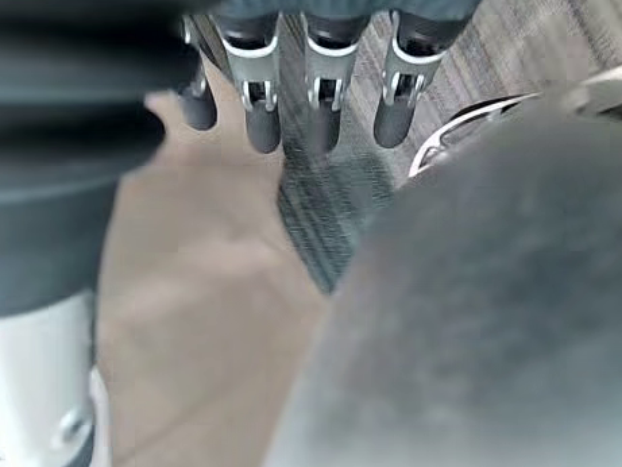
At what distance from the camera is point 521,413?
7.0cm

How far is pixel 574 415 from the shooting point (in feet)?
0.199

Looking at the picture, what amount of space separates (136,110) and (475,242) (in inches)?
3.04

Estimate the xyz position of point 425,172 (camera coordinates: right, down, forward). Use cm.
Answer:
(3.8, -2.0, 13.7)

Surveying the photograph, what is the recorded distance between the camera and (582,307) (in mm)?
78

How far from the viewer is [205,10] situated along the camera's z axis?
5.9cm

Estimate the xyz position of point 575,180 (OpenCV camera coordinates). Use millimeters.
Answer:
(62, -12, 98)

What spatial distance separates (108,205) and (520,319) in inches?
3.09

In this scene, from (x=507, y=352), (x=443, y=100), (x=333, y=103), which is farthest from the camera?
(x=443, y=100)

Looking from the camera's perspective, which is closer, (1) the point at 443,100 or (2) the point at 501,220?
(2) the point at 501,220

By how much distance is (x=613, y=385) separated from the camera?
0.063 m

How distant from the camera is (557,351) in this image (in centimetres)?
7.4

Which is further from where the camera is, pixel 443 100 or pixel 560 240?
pixel 443 100

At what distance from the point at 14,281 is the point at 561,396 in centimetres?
8.5

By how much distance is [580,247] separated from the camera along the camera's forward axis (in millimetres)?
86

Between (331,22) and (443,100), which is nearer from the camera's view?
(331,22)

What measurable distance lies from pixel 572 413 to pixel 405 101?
0.100 m

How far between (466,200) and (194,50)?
73 millimetres

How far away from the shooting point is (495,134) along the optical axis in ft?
0.404

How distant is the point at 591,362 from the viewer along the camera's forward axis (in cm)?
7.0

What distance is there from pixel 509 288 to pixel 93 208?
0.264 ft

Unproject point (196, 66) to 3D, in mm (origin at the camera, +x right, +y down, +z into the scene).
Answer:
(-18, -26, 64)

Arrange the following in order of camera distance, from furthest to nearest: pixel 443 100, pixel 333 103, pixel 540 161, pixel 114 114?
pixel 443 100 > pixel 333 103 > pixel 540 161 > pixel 114 114
